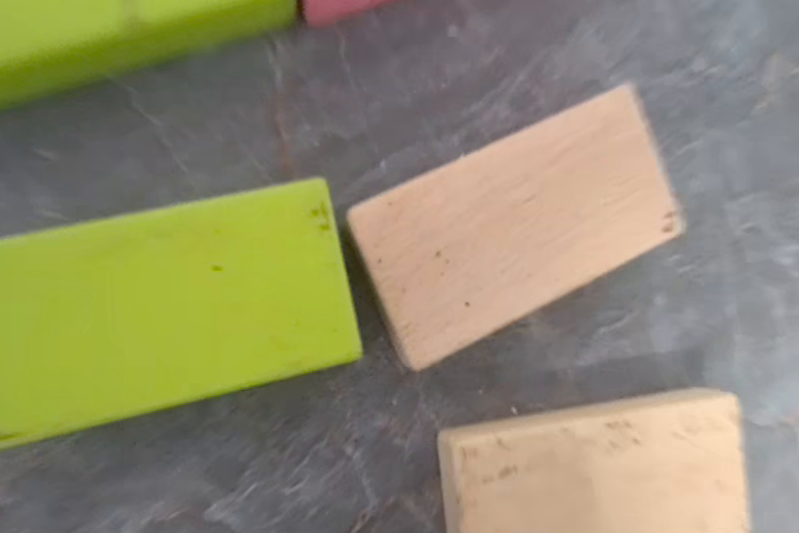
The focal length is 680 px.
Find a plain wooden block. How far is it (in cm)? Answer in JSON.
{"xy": [503, 230], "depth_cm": 12.3}
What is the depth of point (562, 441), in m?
0.127
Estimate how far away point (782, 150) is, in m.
0.152
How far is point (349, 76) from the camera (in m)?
0.129
